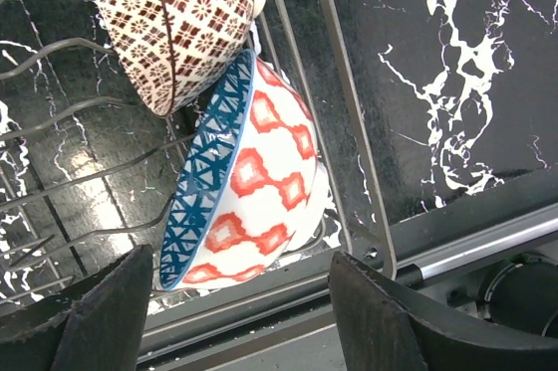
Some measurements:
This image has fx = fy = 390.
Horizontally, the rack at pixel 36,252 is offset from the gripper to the left.
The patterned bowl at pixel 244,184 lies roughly 31mm from the fingertips.
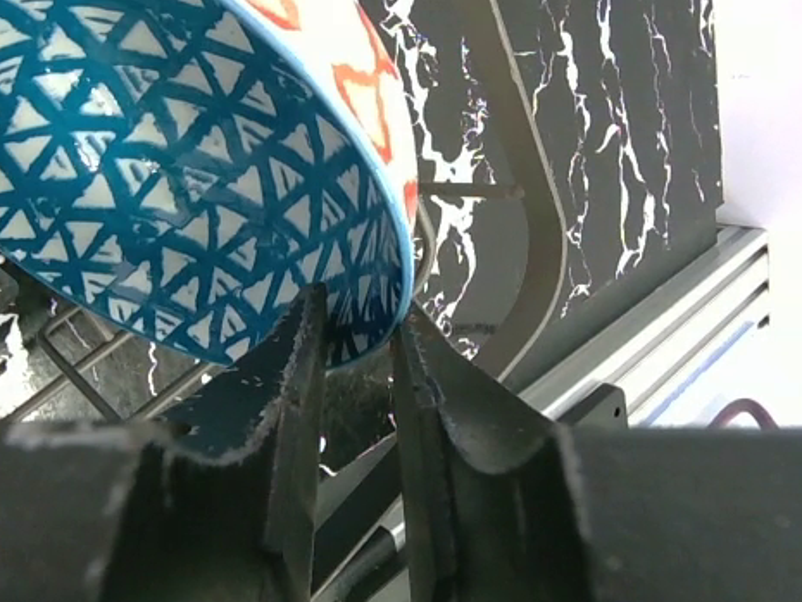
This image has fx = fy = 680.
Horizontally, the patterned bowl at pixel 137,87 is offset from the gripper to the left.
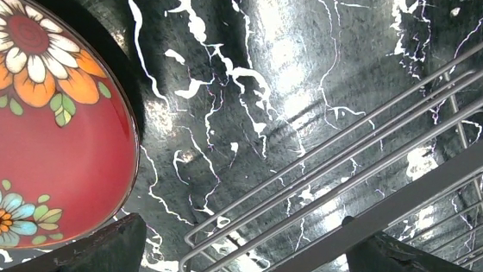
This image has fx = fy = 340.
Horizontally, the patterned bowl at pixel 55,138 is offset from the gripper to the left.
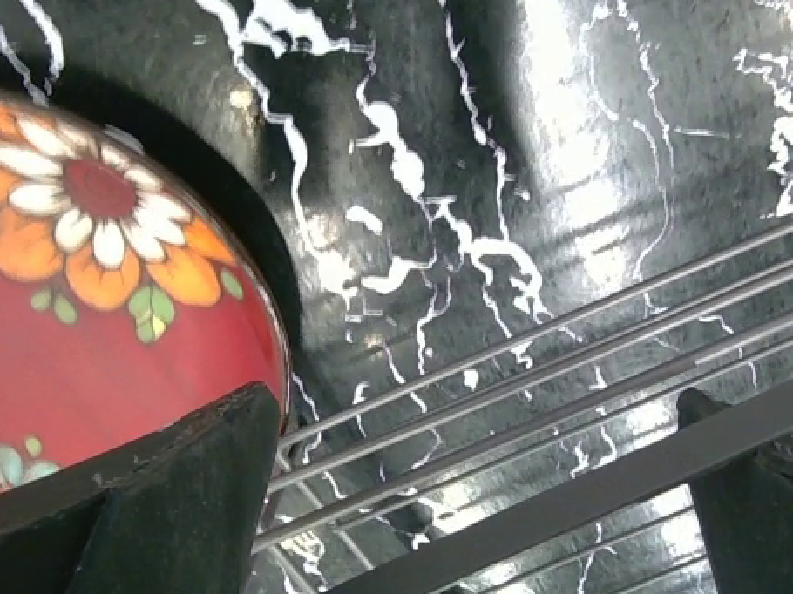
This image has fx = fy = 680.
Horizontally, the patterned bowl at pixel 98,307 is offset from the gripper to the left.
